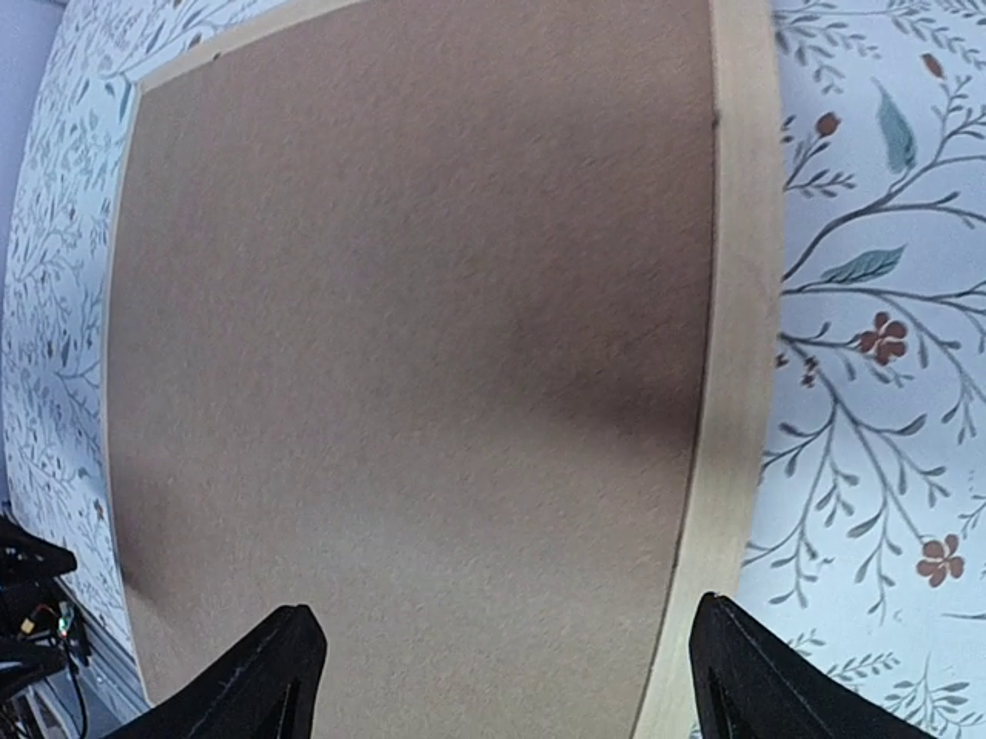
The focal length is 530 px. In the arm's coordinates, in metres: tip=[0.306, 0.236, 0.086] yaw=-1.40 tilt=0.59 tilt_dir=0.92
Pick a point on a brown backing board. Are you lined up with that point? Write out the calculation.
Brown backing board: at (412, 270)
Going straight down, the gripper lands at: (586, 540)
Offset right in the image: about -0.056 m
Offset up in the image: about 0.084 m
Image right, in the arm's axes = (cos(yaw), sin(yaw)) = (cos(-1.40), sin(-1.40)) = (0.170, -0.985)
Image up, in the arm's axes = (-sin(yaw), cos(yaw)) = (0.985, 0.170)
Move = offset right * image right + offset up * image up = -0.056 * (0.170, -0.985) + 0.084 * (0.985, 0.170) = (0.073, 0.069) m
Target = tip + move = (0.306, 0.236) + (0.073, 0.069) = (0.379, 0.305) m
Distance to move = sqrt(0.073^2 + 0.069^2) = 0.100 m
Lined up (within 0.02 m)? 0.100 >= 0.02, so no
